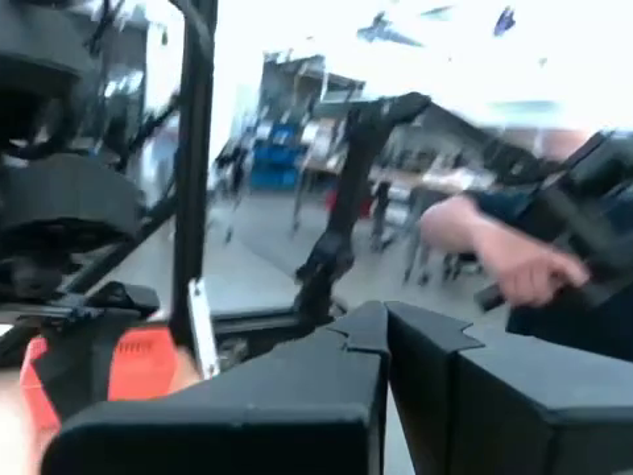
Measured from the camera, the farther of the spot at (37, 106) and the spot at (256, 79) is the spot at (256, 79).
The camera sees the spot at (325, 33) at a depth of 4.48 meters.
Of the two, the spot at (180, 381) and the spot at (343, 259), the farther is the spot at (343, 259).
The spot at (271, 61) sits 4.48 meters from the camera.
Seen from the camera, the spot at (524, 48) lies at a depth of 3.98 meters.
